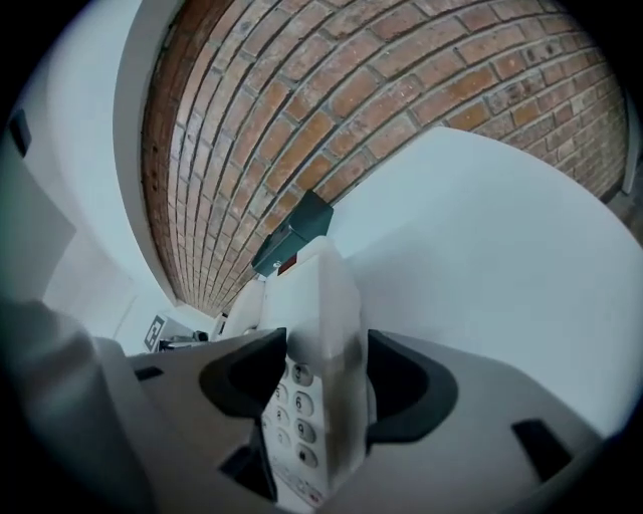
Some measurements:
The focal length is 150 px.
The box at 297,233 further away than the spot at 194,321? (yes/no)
no
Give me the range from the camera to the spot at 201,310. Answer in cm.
The distance between the lens and the spot at 201,310 is 189.5 centimetres.
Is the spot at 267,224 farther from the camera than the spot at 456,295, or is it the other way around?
Looking at the spot at 267,224 and the spot at 456,295, the one further back is the spot at 267,224.
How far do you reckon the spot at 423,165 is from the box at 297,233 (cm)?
The distance of the spot at 423,165 from the box at 297,233 is about 23.5 centimetres.
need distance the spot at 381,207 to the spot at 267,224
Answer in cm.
The real-world distance between the spot at 381,207 and the spot at 267,224 is approximately 38.2 centimetres.
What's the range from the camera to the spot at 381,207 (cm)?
The distance from the camera to the spot at 381,207 comes out to 21.7 centimetres.
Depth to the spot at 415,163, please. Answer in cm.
Seen from the camera, the spot at 415,163 lies at a depth of 20.7 centimetres.
